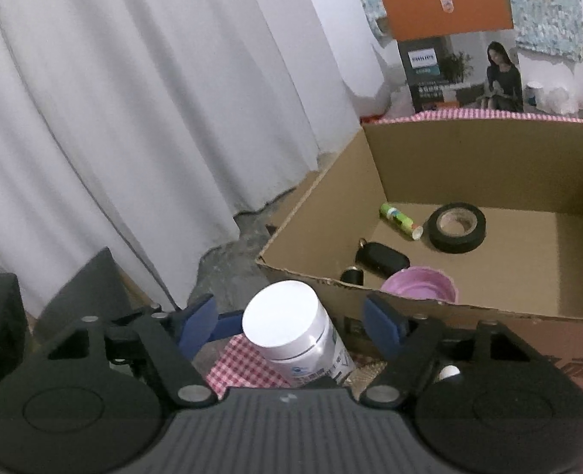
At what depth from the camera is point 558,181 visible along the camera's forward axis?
24.4cm

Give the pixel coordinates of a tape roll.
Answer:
(458,227)

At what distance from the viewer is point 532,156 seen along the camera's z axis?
24.9 cm

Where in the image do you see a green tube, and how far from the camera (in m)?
(400, 219), 0.345 m

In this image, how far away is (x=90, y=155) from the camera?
0.83 m

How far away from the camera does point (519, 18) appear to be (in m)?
0.99

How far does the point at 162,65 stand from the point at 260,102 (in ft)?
1.44

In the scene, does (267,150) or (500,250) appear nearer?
(500,250)

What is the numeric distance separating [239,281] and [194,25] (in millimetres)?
983

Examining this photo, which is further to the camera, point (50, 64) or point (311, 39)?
point (311, 39)

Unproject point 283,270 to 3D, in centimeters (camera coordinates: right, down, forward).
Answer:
(-0.5, 2.3, 21.7)

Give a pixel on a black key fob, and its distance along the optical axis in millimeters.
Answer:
[382, 258], 315 millimeters

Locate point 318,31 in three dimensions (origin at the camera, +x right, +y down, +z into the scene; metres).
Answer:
(0.115, -0.872, 1.169)

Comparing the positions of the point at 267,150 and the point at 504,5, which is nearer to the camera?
the point at 504,5

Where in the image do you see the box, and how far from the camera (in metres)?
(498, 151), 0.270 metres

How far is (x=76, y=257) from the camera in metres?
0.85

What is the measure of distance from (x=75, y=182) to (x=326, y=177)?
87.0cm

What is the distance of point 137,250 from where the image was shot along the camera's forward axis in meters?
0.98

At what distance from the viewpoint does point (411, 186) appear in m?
0.36

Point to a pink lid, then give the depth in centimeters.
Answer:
(420,284), 27.6 centimeters

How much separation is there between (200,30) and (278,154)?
2.070 ft

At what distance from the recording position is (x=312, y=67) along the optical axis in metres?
1.31
